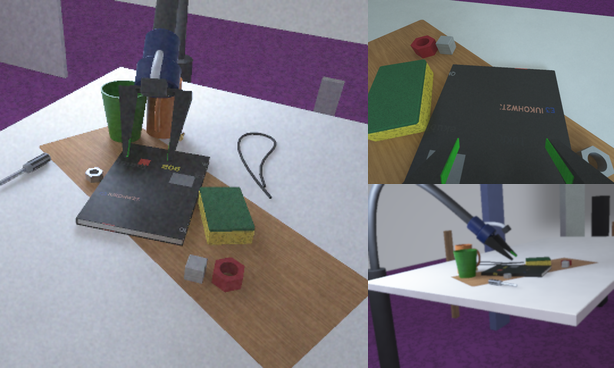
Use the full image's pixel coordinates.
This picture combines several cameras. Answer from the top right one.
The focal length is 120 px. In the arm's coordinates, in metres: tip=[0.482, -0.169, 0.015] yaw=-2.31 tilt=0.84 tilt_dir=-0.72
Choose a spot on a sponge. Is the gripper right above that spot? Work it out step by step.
Sponge: pixel (399, 100)
Where the gripper would land if lowered straight down: (500, 151)
Error right in the picture ≈ -0.117 m
Error up in the picture ≈ 0.053 m
Picture right, in the arm's axes = (cos(yaw), sin(yaw)) = (cos(-2.31), sin(-2.31)) = (-0.674, -0.739)
Picture up, in the arm's axes = (-sin(yaw), cos(yaw)) = (0.739, -0.674)
Move = error right × picture right + error up × picture up = -0.117 × (-0.674, -0.739) + 0.053 × (0.739, -0.674) = (0.118, 0.051) m
Goal = tip + move = (0.482, -0.169) + (0.118, 0.051) = (0.600, -0.118) m
Length of the move = √(0.118² + 0.051²) = 0.129 m
Lined up (within 0.02 m)? 0.129 ≥ 0.02, so no
